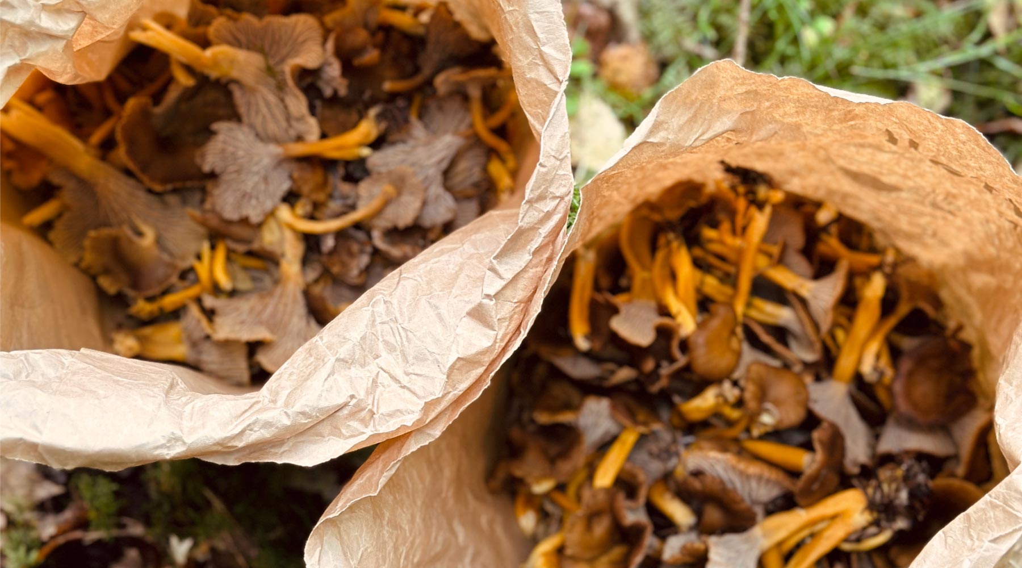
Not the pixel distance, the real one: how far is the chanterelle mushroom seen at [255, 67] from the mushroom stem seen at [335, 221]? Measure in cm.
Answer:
Roughly 5.4 centimeters
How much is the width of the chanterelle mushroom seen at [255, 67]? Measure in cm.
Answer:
Roughly 3.2 centimeters
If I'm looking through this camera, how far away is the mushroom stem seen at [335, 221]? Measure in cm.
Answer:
Roughly 33.2 centimeters
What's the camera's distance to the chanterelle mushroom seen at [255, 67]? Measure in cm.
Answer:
Roughly 32.6 centimeters
